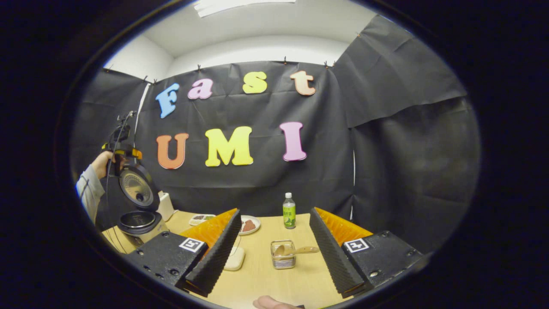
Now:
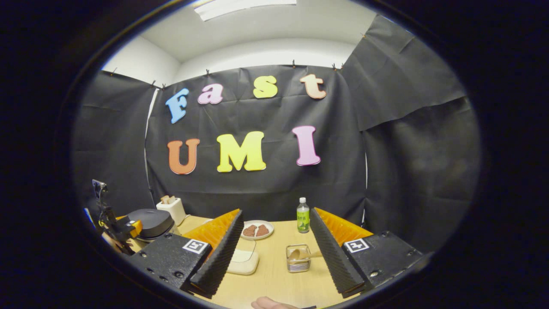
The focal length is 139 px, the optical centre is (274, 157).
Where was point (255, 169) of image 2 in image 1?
[243, 163]
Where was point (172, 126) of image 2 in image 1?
[161, 121]
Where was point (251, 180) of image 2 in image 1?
[238, 174]
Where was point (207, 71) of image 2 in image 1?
[199, 66]
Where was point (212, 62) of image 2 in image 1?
[204, 57]
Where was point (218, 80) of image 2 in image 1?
[208, 76]
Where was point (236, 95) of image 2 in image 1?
[225, 90]
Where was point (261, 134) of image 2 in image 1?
[249, 129]
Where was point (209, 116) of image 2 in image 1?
[198, 110]
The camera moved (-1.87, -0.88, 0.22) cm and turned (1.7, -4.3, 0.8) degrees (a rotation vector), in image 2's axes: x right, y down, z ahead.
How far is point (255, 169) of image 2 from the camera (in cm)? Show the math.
In image 1: (243, 163)
Lens distortion: small
Without the rotation = (243, 163) rotated by (-1.7, 4.3, -0.8) degrees = (254, 167)
Shift in y = 167 − 169 = -2 px, too small to triangulate
Depth ≈ 96.3 cm
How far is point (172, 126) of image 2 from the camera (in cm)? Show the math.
In image 1: (161, 121)
Lens distortion: too large to triangulate
Depth ≈ 92.6 cm
